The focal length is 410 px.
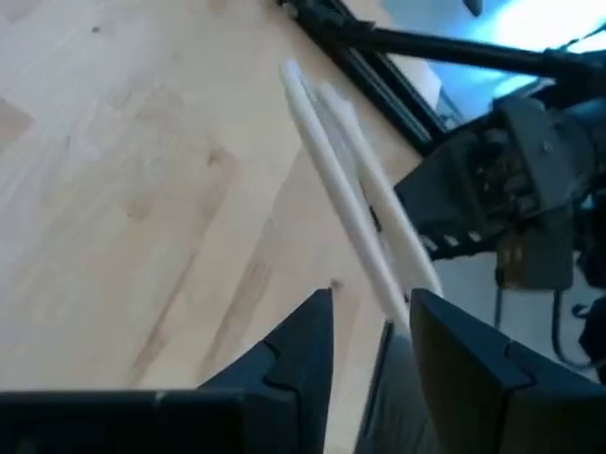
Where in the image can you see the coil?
[347, 208]

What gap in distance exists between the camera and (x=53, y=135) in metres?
0.29

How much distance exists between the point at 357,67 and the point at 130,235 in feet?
1.10

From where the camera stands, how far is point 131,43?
34.6cm

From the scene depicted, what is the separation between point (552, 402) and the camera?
0.05 metres

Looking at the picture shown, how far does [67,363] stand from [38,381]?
1.7 centimetres

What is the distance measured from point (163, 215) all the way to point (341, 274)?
18.7 cm

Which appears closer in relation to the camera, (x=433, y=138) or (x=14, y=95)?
(x=14, y=95)

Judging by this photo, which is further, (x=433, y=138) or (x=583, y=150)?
(x=433, y=138)

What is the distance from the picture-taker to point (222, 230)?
35.5cm

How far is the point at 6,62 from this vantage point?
28.8 cm

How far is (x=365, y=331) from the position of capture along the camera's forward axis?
1.397 ft

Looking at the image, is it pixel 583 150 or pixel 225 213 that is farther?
pixel 225 213

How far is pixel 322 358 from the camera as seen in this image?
7.9 centimetres

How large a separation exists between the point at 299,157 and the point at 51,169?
0.728ft

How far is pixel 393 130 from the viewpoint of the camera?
0.54 metres

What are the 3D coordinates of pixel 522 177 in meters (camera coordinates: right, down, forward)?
(0.109, -0.025, 0.196)

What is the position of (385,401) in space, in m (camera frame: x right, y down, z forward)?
(0.087, 0.184, 0.421)
